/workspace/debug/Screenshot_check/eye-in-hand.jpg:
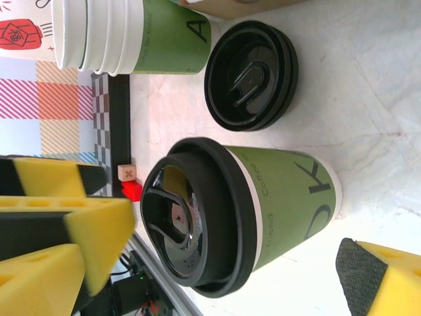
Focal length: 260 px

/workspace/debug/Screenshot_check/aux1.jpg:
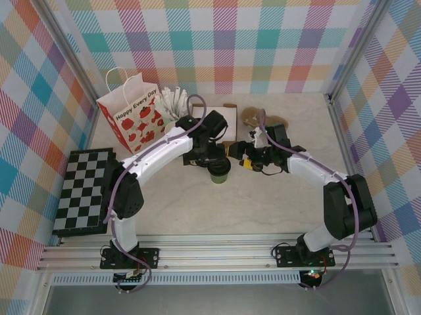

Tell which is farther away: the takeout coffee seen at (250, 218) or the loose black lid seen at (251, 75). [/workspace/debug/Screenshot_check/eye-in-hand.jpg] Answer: loose black lid
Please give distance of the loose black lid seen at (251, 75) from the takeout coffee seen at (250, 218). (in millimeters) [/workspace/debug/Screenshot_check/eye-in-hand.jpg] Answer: 153
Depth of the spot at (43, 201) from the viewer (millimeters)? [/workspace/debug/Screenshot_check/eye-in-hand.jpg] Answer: 104
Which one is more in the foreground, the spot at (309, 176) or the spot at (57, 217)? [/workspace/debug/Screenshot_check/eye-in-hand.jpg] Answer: spot at (57, 217)
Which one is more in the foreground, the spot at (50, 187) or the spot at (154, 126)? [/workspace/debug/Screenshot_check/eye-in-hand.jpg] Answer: spot at (50, 187)
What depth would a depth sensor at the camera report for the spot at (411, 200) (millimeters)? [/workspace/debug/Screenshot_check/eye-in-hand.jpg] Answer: 152
